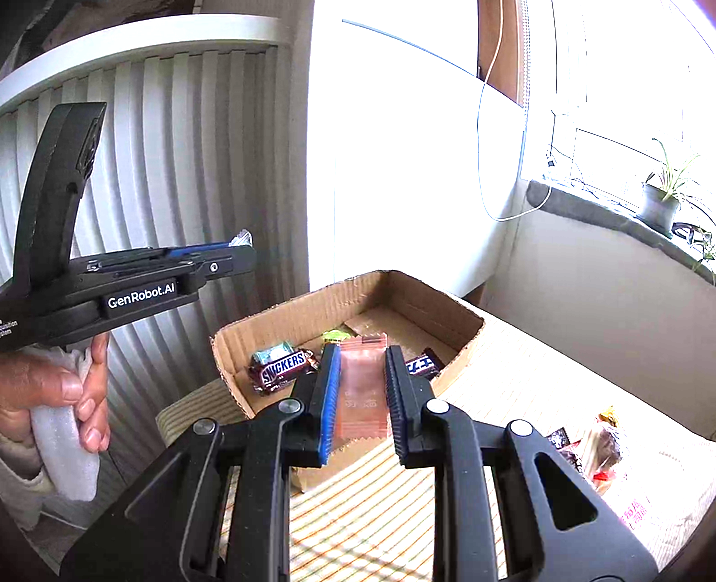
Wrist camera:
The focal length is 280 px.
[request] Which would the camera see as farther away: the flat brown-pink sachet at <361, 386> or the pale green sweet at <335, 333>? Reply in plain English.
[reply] The pale green sweet is farther.
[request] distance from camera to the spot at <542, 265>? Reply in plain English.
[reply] 65.6 centimetres, roughly.
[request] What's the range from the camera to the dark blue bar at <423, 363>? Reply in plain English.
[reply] I'd estimate 28.1 centimetres.
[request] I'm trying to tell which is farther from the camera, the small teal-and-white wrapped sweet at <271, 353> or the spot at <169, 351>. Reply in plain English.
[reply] The spot at <169, 351>, I'd say.
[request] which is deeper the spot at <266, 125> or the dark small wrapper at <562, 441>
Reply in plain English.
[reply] The spot at <266, 125> is more distant.
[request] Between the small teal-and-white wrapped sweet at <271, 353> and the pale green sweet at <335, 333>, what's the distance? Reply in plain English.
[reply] Estimated: 8.0 centimetres.
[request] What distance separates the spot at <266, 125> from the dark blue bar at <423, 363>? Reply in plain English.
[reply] roughly 33.7 centimetres
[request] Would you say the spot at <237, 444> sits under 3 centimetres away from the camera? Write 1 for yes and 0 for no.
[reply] 0
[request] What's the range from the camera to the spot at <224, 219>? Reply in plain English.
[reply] 34.8 centimetres or so.
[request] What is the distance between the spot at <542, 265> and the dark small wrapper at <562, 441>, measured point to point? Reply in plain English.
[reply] My estimate is 59.6 centimetres.
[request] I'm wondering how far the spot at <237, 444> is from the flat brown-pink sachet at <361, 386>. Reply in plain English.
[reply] Around 5.6 centimetres.
